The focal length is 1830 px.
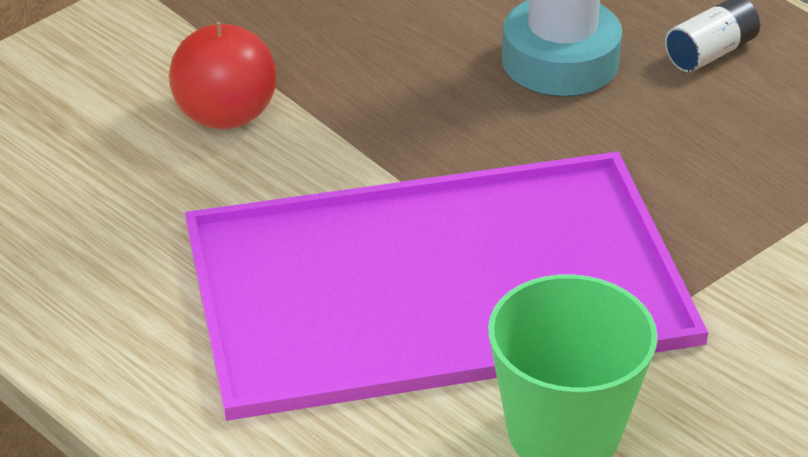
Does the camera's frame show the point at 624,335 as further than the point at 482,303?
No

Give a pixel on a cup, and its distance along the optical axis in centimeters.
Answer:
(570, 352), 101.5 centimeters

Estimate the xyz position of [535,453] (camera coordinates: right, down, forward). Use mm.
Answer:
(70, 121, 980)

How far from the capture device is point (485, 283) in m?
1.097

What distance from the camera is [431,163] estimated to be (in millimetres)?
1188

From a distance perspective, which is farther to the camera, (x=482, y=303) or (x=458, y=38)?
(x=458, y=38)

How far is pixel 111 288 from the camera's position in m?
1.098

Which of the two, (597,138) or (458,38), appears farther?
(458,38)

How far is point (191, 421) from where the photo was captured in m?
1.016

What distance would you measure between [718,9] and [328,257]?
34.8cm

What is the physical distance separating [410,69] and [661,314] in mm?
290

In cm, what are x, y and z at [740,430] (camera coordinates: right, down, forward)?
(18.6, 11.2, 101.1)

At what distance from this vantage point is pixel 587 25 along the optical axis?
4.022 feet

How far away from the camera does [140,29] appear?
1.303 m

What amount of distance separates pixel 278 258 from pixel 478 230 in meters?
0.125

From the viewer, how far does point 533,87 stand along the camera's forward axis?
1.240 m

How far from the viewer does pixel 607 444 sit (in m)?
0.975

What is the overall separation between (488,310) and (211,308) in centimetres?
16.3
